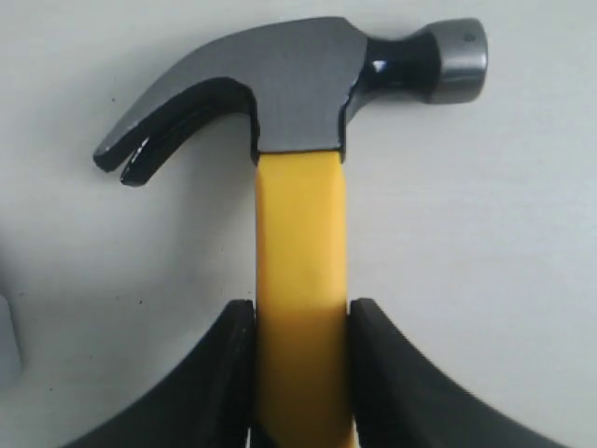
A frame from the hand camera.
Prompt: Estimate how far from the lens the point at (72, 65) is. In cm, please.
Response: That's 15.6 cm.

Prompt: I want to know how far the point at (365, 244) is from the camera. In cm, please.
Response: Somewhere near 15.7 cm.

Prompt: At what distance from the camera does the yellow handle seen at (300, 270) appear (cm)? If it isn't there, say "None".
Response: Roughly 10.6 cm from the viewpoint.

